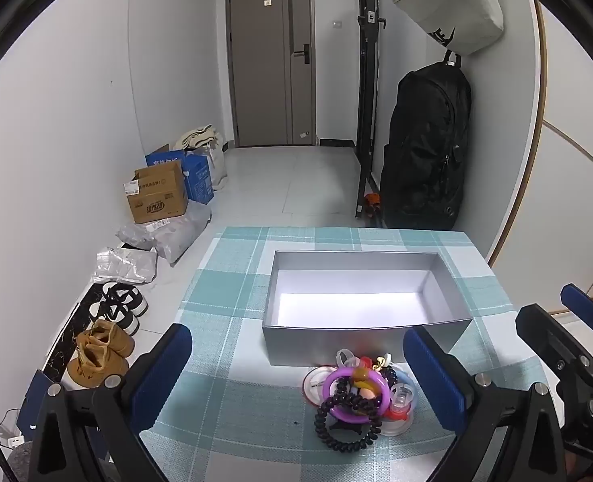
Out of the grey box at (361, 330) and pixel (252, 130), which is closer in? Answer: the grey box at (361, 330)
how far between pixel (284, 133) and the desk at (225, 346) Answer: 97.1in
distance from the grey box at (361, 330) to pixel (503, 263)? Answer: 19.2in
